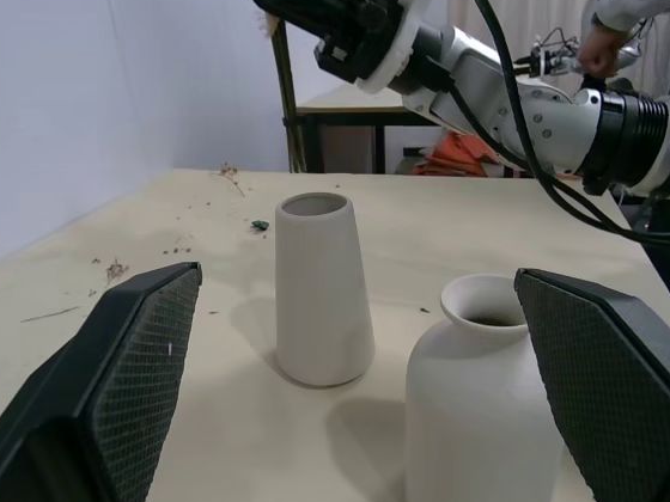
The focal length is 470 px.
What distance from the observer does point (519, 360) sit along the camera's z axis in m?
0.201

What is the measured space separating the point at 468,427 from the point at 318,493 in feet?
0.384

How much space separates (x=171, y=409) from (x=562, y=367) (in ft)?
0.231

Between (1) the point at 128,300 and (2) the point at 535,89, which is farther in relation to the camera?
(2) the point at 535,89

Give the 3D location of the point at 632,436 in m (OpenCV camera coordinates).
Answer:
(0.042, 0.026, 0.066)

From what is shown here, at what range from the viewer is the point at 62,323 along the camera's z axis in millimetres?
455

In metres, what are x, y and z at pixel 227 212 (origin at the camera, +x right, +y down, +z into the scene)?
(-0.162, -0.059, 0.712)

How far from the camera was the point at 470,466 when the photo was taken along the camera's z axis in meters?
0.212

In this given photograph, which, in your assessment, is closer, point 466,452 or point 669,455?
point 669,455

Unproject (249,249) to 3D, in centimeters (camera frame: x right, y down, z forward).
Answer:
(-10.5, -0.2, 58.1)

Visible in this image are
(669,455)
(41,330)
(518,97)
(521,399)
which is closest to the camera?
(669,455)

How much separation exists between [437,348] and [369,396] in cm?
14.5

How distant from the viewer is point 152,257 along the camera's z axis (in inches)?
22.63

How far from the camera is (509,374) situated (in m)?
0.199

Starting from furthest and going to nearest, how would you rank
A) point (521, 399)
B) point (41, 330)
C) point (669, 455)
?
point (41, 330) > point (521, 399) > point (669, 455)

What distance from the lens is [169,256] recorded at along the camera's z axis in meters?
0.572

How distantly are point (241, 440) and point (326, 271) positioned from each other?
0.128 metres

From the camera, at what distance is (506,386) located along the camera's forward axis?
19.9 centimetres

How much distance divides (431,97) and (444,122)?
0.066 feet

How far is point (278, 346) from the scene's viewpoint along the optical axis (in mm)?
360

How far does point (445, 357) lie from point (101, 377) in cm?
17.4

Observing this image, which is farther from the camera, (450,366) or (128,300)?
(450,366)

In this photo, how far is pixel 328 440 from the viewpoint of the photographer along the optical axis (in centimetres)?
31.1
